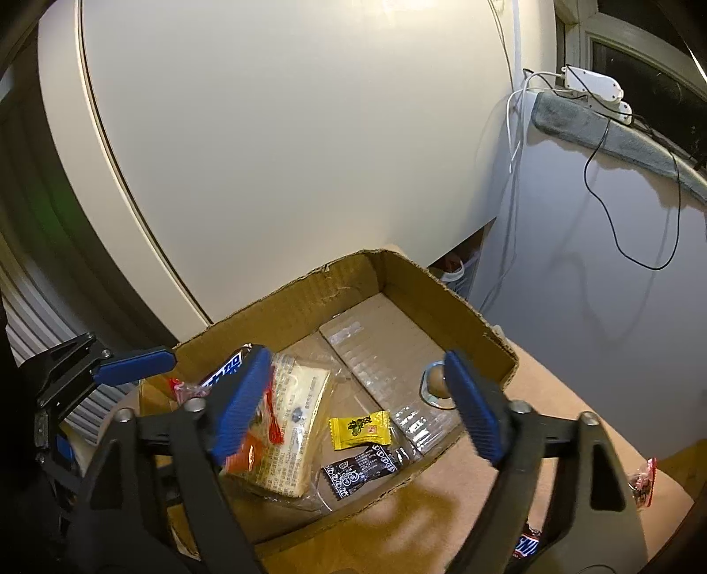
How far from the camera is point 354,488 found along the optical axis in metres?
0.15

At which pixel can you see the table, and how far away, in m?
(574,397), 0.170 m

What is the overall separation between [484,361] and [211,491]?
19.4 cm

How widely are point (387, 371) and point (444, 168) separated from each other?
0.31m

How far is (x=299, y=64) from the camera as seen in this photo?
17.7cm

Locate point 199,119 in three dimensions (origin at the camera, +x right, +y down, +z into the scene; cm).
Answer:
(-12.1, -12.3, 15.8)

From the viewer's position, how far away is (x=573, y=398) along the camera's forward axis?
169 mm

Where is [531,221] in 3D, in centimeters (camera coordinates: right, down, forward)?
(39.8, -13.0, 51.6)

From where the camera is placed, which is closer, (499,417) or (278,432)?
(499,417)

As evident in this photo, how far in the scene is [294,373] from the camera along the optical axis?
191 millimetres

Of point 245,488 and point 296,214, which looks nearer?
point 245,488

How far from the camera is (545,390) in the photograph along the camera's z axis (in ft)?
0.60

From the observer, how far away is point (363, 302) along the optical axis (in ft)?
0.90

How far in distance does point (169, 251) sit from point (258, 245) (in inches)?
3.59

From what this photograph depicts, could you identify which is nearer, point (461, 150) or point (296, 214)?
point (296, 214)

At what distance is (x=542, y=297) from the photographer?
0.58 m

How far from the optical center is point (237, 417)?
75 millimetres

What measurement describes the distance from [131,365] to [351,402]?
164 millimetres
